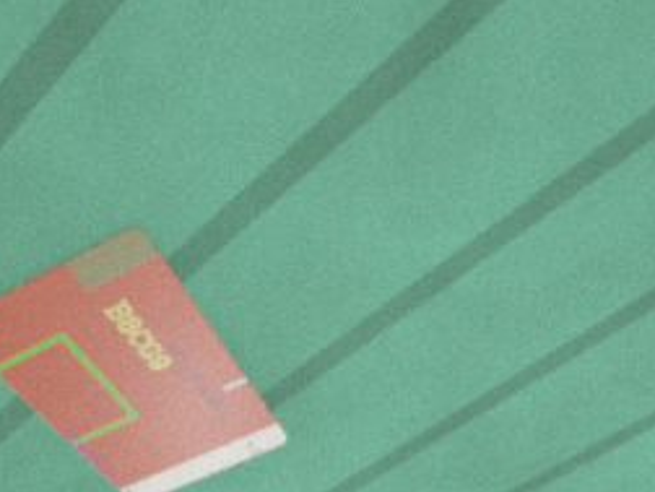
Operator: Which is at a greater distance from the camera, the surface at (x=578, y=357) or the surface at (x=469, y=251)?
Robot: Farther: the surface at (x=578, y=357)
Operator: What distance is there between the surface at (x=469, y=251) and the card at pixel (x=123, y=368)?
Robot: About 9.1 centimeters, straight-line.
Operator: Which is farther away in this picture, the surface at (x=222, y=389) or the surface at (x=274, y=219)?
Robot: The surface at (x=222, y=389) is further.
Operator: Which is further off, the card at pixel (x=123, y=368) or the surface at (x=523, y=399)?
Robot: The surface at (x=523, y=399) is the more distant one.
